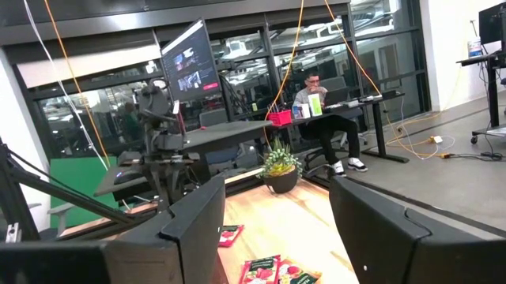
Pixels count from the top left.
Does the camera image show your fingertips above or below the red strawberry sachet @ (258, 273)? above
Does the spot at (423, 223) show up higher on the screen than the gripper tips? no
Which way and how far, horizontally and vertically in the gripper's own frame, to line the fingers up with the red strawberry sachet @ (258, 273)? 0.4 inches to the left / 10.8 inches down
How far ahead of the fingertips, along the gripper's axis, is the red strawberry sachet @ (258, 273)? approx. 8.0 inches
